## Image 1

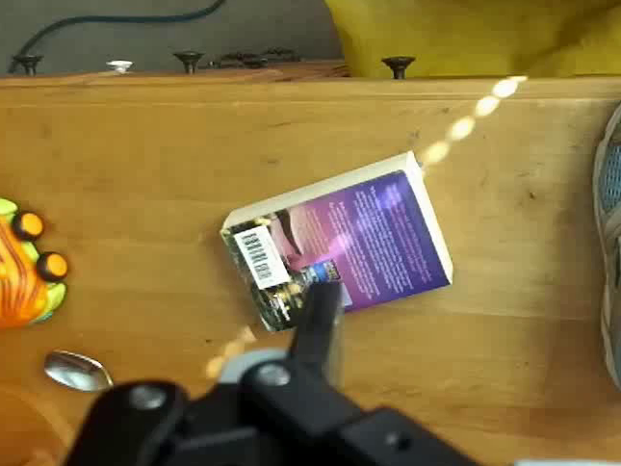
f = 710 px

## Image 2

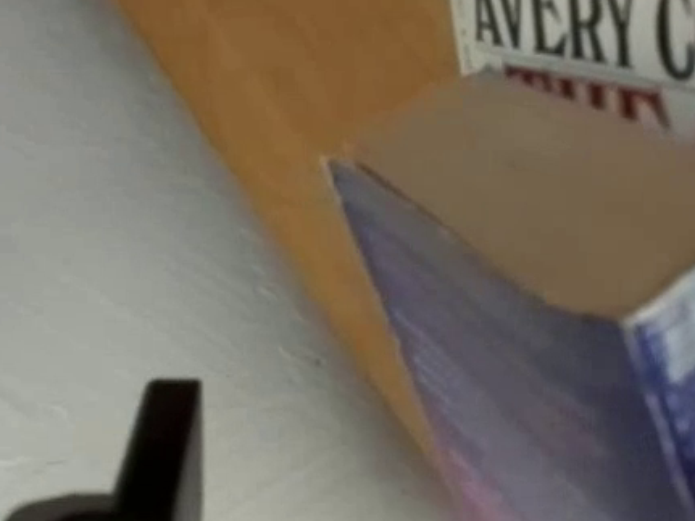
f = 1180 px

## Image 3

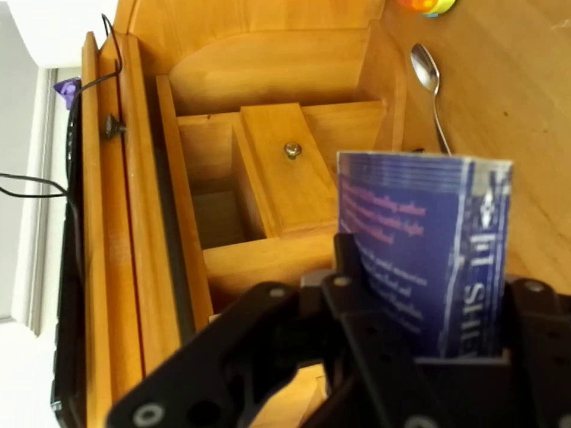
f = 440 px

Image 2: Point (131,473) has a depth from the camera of 12.9 cm.
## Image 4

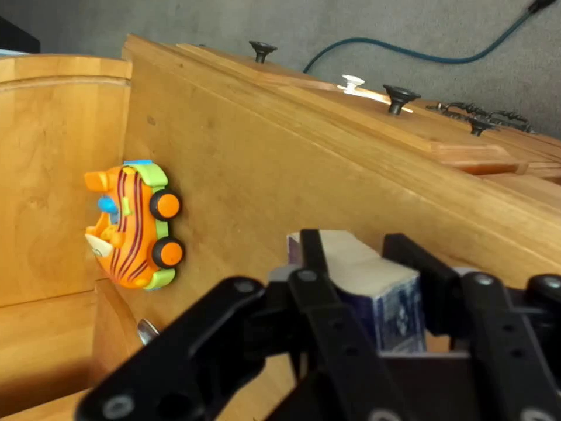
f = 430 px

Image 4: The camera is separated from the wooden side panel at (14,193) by 42.7 cm.
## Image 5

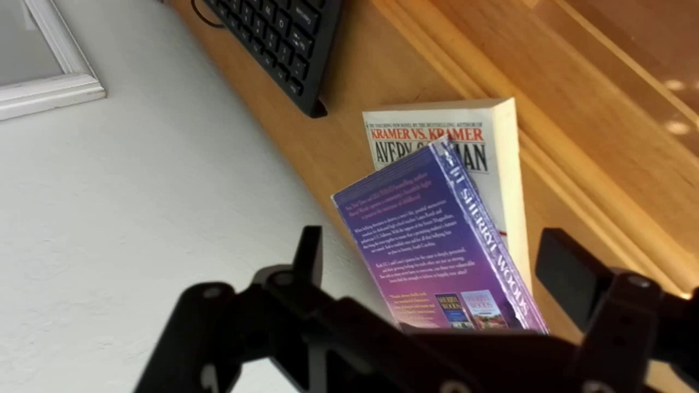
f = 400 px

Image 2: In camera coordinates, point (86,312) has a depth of 34.7 cm.
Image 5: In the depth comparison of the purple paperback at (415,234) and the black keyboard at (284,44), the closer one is the purple paperback.
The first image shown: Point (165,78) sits 67.5 cm from the camera.
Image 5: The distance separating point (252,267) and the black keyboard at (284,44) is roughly 21.2 cm.
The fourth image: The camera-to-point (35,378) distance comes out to 52.5 cm.
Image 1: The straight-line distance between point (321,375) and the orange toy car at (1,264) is 60.5 cm.
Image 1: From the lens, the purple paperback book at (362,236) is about 56.3 cm away.
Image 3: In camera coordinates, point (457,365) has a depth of 9.2 cm.
